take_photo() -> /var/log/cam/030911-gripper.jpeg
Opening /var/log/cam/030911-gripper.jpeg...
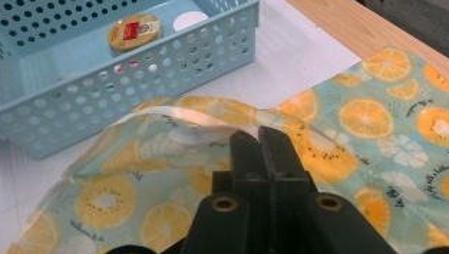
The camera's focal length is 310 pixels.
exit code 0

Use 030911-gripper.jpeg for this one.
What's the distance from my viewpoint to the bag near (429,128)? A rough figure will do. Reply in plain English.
The z-distance from the camera to the bag near (429,128) is 286 mm.

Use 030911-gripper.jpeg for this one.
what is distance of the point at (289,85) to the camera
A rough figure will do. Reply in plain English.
Measured from the camera, the point at (289,85) is 347 mm away.

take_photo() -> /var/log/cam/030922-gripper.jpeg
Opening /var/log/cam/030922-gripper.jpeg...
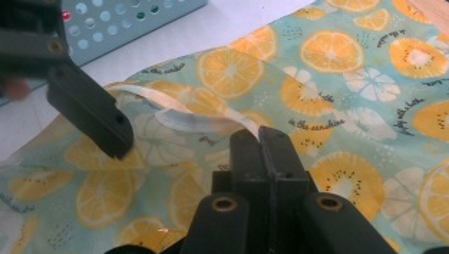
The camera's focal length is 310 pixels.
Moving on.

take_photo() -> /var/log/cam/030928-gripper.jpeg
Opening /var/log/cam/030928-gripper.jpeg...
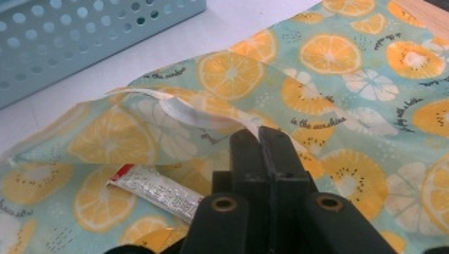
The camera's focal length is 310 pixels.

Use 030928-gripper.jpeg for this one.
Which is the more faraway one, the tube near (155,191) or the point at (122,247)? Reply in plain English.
Comparing the point at (122,247) and the tube near (155,191), the more distant object is the tube near (155,191).

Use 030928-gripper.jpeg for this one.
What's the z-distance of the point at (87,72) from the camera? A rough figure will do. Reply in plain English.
Along the camera's viewing axis, the point at (87,72) is 302 mm out.

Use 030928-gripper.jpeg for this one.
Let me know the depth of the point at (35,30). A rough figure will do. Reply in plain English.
From the look of it, the point at (35,30) is 256 mm from the camera.

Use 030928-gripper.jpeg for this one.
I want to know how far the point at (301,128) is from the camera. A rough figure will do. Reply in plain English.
The camera sees the point at (301,128) at a depth of 207 mm.

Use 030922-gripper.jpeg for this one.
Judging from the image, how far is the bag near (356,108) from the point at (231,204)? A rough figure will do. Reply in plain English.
A string stretched from the bag near (356,108) to the point at (231,204) would measure 180 mm.

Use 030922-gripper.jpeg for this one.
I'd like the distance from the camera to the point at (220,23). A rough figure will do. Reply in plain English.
Looking through the camera, the point at (220,23) is about 314 mm away.

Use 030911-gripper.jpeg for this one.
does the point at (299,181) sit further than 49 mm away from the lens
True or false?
true

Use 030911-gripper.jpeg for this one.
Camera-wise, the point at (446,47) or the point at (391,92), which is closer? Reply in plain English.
Out of the point at (446,47) and the point at (391,92), closest to the camera is the point at (391,92).

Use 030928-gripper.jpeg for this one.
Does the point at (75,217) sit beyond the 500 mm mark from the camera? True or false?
false

